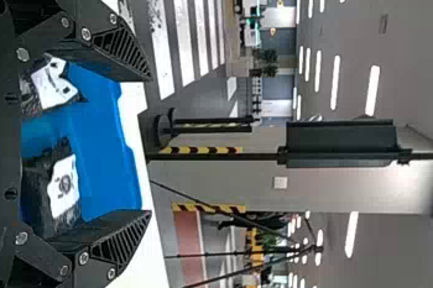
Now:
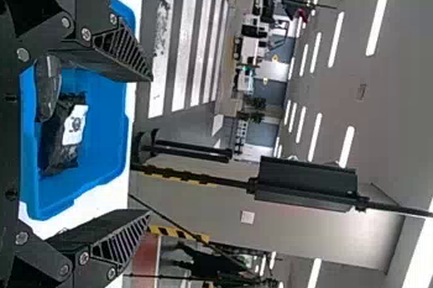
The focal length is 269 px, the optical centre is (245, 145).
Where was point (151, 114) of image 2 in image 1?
[163, 95]
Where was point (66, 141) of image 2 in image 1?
[59, 215]
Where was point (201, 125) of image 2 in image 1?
[215, 92]
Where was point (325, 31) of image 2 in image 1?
out of view
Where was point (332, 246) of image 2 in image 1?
[371, 199]
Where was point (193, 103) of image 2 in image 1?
[203, 71]
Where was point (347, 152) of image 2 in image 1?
[373, 95]
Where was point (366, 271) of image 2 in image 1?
[409, 216]
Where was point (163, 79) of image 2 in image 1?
[167, 55]
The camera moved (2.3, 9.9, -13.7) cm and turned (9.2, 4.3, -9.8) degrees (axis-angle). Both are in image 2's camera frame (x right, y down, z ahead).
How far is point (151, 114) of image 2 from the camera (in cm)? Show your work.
Match in image 1: (163, 95)
Lens distortion: small
Without the rotation = (163, 95) rotated by (-9.2, -4.3, 9.8) degrees = (149, 123)
Disparity in y = 123 − 114 = 9 px, too small to triangulate
Depth by eye ≈ 286.2 cm
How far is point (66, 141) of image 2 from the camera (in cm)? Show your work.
Match in image 1: (59, 215)
Lens distortion: small
Without the rotation = (59, 215) rotated by (-9.2, -4.3, 9.8) degrees = (3, 230)
Disparity in y = 230 − 141 = 89 px
Pixels from centre = 230 − 145 = 85 px
Depth = (focal length × move down − pixels from centre × move ahead) / disparity = (269 × 9.9 − 85 × (-13.7)) / 89 = (2663.1 − (-1164.5)) / 89 = 3827.6 / 89 = 43.0 cm
